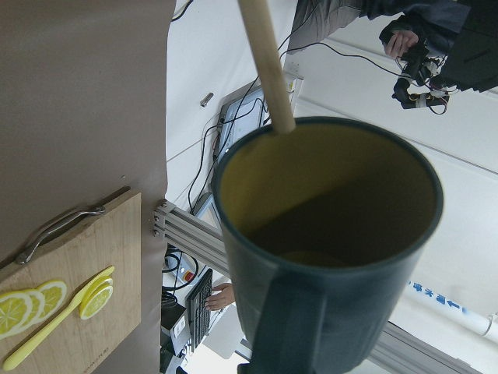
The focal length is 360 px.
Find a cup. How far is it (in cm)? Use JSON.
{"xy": [329, 206], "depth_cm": 17.3}
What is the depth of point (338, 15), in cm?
118.6
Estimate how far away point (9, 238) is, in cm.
37.8
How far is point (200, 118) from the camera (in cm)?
83.0
